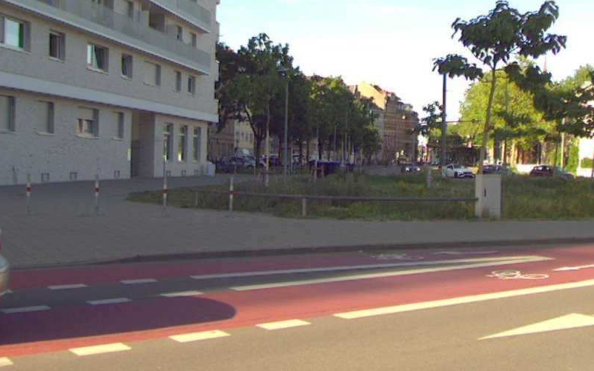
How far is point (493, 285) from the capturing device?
33.0ft

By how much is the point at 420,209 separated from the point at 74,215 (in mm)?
8903

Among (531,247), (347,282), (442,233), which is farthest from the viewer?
(442,233)

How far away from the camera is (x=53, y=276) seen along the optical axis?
9.82 m

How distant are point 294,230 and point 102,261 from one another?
490 cm

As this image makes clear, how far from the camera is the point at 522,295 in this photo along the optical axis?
9.17 meters

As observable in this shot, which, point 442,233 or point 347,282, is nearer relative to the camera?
point 347,282

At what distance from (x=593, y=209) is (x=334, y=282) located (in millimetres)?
14565

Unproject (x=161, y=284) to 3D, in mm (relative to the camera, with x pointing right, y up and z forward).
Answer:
(-1752, -1231, 9367)

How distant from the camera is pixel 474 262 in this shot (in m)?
12.4

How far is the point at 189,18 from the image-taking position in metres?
45.7

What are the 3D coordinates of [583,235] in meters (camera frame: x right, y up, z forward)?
(6.20, -1.03, 16.88)

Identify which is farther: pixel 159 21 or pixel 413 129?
pixel 413 129

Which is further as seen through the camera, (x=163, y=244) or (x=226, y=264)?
(x=163, y=244)

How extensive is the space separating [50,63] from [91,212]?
51.2ft

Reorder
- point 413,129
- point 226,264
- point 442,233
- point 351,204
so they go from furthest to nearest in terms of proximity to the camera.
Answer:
point 413,129
point 351,204
point 442,233
point 226,264

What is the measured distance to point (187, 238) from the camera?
1348 cm

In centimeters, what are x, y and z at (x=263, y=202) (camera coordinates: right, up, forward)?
(-93, -43, 1999)

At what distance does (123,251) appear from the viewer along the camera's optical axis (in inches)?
471

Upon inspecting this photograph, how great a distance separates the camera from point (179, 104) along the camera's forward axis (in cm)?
4564

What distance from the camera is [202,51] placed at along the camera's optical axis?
47914mm

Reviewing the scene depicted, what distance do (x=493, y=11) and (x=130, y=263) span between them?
14.0m

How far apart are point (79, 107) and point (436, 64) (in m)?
18.3
